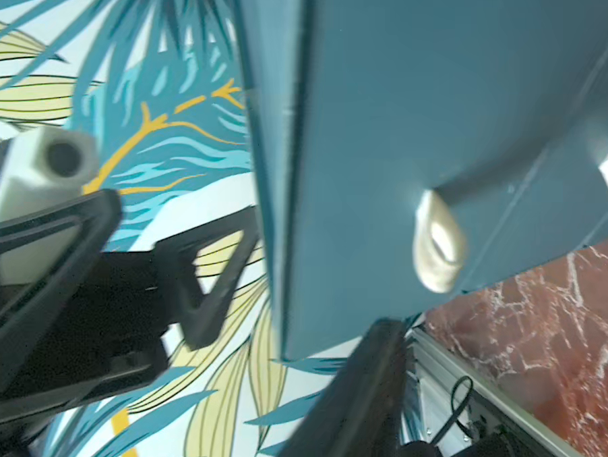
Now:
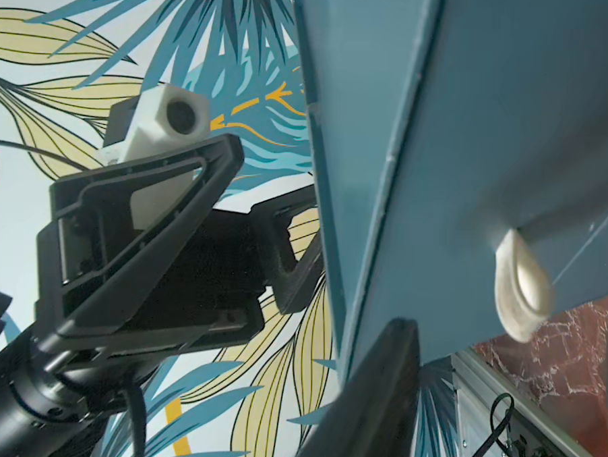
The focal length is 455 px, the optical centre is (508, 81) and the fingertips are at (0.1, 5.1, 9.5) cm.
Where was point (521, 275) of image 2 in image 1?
[437, 230]
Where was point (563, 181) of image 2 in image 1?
[468, 141]
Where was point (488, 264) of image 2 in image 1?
[407, 225]
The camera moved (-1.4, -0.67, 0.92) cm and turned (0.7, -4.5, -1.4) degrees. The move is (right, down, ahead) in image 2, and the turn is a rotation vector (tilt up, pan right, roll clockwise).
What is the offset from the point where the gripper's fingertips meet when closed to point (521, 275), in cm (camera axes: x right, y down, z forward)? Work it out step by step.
Match in image 1: (437, 230)
Lens distortion: small
Without the rotation = (437, 230) rotated by (-0.7, 4.5, 1.4) degrees = (469, 233)
Shift in x = 469 - 521 = -52 px
Pixels from centre = 469 - 508 = -39 px
Depth = (focal length * move right - pixels from centre * move ahead) / shift = (455 * (-1.4) - (-39) * 0.92) / (-52) = (-637 - (-35.88)) / (-52) = -601.12 / (-52) = 11.6 cm
Right of the camera: about 0.3 cm
Down from the camera: about 4.6 cm
From the fingertips = (right, down, depth) - fingertips = (0.3, 4.6, 11.6) - (0.1, 5.1, 9.5) = (0.2, -0.5, 2.1) cm
Between the fingers? no
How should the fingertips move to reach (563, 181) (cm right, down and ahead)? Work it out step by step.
Match in image 1: (468, 141)
Lens distortion: small
Without the rotation = (468, 141) rotated by (-0.7, 4.5, 1.4) degrees = (502, 146)
Shift in x = 502 - 563 = -61 px
Pixels from centre = 502 - 508 = -6 px
Depth = (focal length * move right - pixels from centre * move ahead) / shift = (455 * (-1.4) - (-6) * 0.92) / (-61) = (-637 - (-5.52)) / (-61) = -631.48 / (-61) = 10.4 cm
Right of the camera: about 1.2 cm
Down from the camera: about 2.1 cm
From the fingertips = (right, down, depth) - fingertips = (1.2, 2.1, 10.4) - (0.1, 5.1, 9.5) = (1.1, -3.0, 0.9) cm
Between the fingers? no
